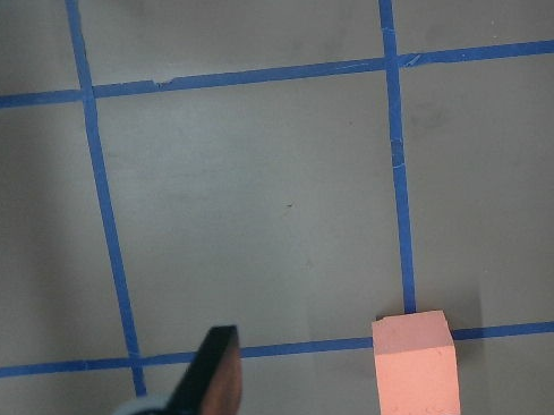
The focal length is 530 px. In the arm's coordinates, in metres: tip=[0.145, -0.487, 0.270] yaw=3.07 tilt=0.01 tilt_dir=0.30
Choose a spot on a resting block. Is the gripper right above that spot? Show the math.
Resting block: pixel (416, 366)
Spot straight below the gripper: (375, 177)
Gap right in the image ≈ 0.027 m
Gap up in the image ≈ -0.137 m
Image right, in the arm's axes = (cos(yaw), sin(yaw)) = (cos(3.07), sin(3.07)) = (-0.997, 0.072)
Image up, in the arm's axes = (-sin(yaw), cos(yaw)) = (-0.072, -0.997)
Move = gap right × image right + gap up × image up = 0.027 × (-0.997, 0.072) + (-0.137) × (-0.072, -0.997) = (-0.017, 0.139) m
Target = tip + move = (0.145, -0.487) + (-0.017, 0.139) = (0.128, -0.348) m
Distance to move = √((-0.017)² + 0.139²) = 0.140 m
Lined up (within 0.02 m)? 0.140 ≥ 0.02, so no
